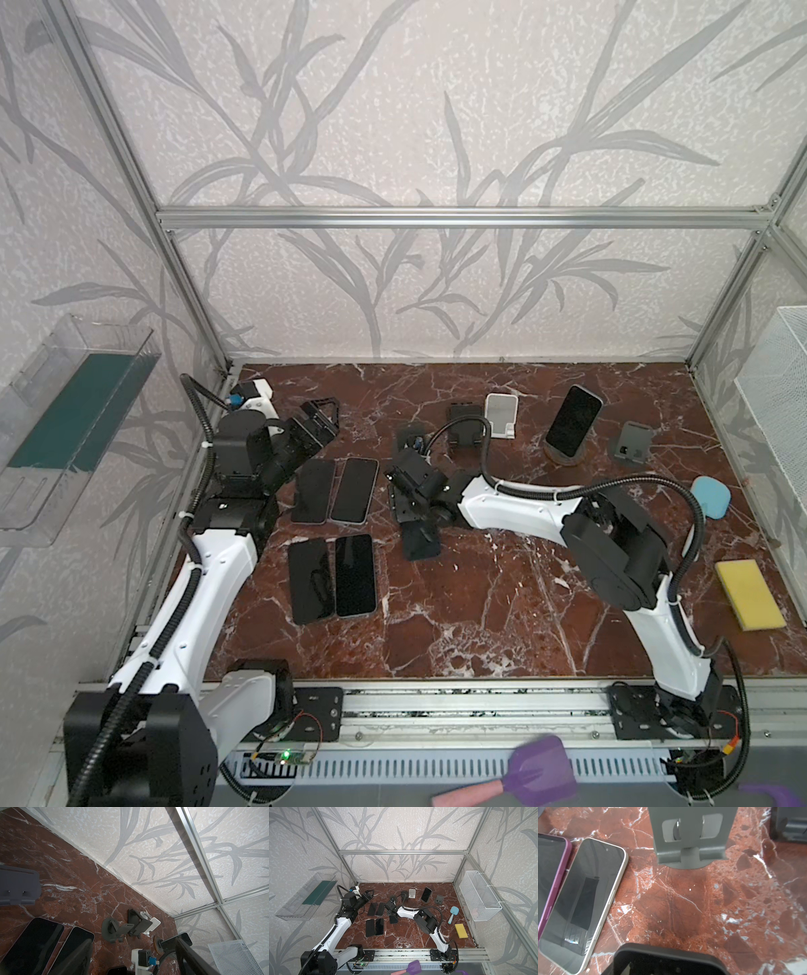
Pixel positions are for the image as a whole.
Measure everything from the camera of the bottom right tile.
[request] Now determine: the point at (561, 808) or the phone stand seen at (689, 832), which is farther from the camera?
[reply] The point at (561, 808).
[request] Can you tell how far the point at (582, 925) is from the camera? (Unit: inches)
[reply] 4.8 inches.
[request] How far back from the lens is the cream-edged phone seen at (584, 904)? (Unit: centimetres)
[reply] 12.7 centimetres.
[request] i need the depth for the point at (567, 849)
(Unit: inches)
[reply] 5.7 inches.
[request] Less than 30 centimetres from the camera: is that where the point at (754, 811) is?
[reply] Yep.
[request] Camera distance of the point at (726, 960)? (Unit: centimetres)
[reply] 10.9 centimetres.
